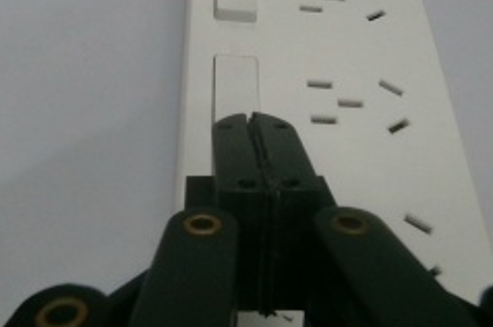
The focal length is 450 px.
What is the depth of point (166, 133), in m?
0.156
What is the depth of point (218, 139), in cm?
9.5
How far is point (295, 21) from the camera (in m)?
0.152
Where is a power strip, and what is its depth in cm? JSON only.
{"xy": [311, 52], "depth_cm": 14.6}
